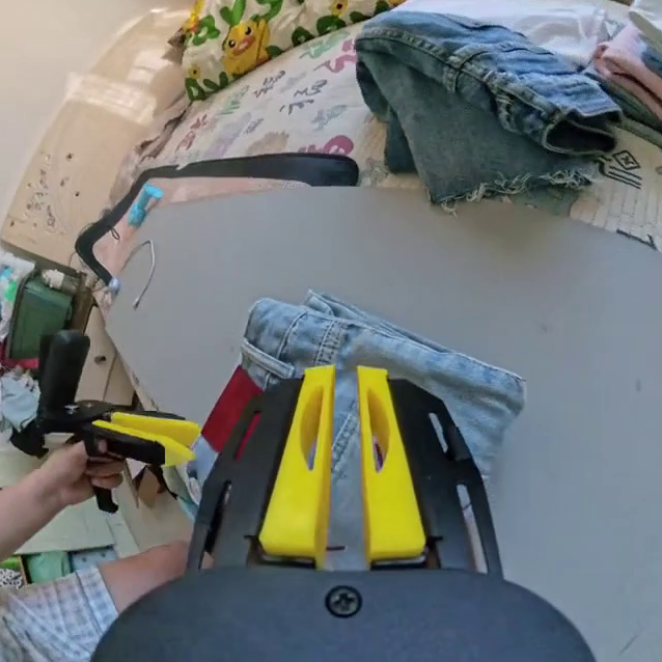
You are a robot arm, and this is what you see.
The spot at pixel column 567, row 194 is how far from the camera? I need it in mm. 213
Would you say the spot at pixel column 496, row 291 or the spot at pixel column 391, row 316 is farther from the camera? spot at pixel column 391, row 316
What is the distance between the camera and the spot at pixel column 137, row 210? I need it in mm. 803
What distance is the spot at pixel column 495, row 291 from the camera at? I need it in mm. 228
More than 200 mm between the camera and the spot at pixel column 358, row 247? yes
